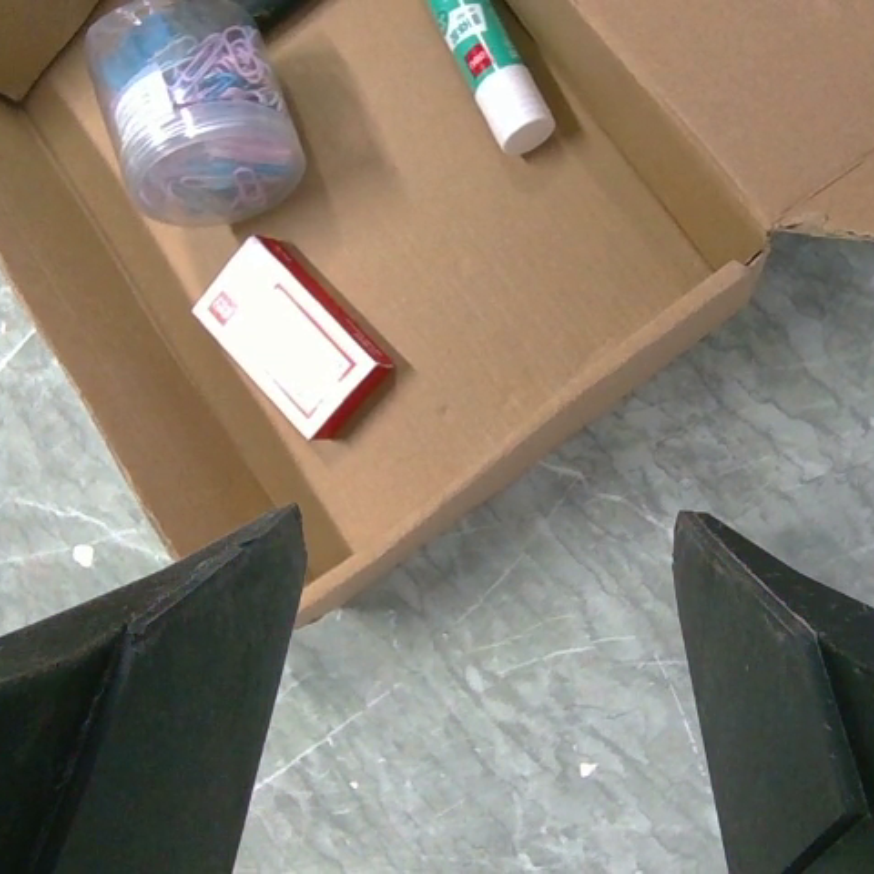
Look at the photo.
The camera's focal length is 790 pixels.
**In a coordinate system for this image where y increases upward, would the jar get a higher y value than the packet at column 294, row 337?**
yes

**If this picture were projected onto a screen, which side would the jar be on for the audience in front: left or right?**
left

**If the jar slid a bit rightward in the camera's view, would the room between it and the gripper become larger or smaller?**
smaller

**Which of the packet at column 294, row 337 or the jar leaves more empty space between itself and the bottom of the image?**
the jar

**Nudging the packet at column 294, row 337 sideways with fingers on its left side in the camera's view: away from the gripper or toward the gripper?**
toward the gripper

